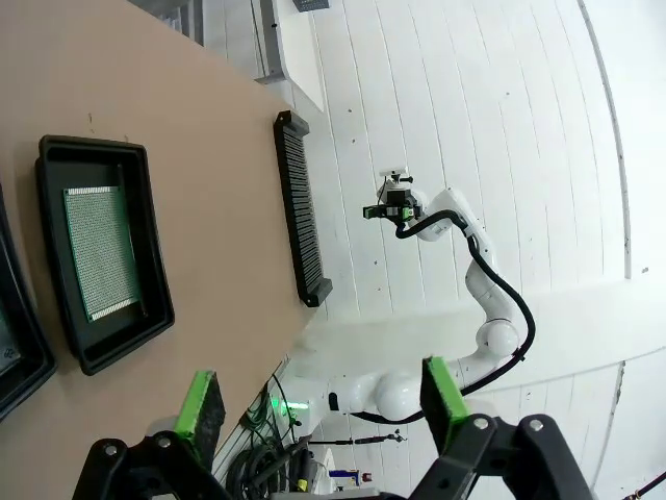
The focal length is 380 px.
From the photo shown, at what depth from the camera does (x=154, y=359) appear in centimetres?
36.2

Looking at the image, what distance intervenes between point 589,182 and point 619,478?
239.7cm

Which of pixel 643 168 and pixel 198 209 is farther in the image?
pixel 643 168

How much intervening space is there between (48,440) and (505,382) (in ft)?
7.542

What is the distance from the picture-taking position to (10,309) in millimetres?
193

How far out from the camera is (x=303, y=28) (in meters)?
1.363

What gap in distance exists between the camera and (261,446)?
83.4 centimetres

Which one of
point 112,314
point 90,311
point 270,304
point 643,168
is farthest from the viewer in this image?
point 643,168

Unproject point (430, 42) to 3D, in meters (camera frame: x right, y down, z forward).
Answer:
(0.559, -1.203, 1.854)

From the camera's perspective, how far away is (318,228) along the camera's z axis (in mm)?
2141

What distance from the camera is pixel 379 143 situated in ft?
6.604

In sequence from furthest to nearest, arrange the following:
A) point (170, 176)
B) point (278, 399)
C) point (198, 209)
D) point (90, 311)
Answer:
point (278, 399)
point (198, 209)
point (170, 176)
point (90, 311)

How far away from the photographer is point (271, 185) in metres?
0.792

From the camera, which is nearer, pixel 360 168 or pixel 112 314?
pixel 112 314

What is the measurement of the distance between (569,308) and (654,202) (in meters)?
0.884

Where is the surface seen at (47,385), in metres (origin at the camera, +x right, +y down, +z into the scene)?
(-0.220, 0.102, 0.219)

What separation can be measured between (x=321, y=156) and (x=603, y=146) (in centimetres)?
168.8

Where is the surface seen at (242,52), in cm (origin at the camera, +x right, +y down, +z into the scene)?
(-55.9, -127.0, 209.6)

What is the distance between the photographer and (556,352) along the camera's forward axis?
1916 mm

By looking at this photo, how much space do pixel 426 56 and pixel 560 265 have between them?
142.3cm

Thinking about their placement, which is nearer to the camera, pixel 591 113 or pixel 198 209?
pixel 198 209

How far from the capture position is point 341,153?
2060 millimetres

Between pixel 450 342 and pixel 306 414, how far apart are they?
4.092ft
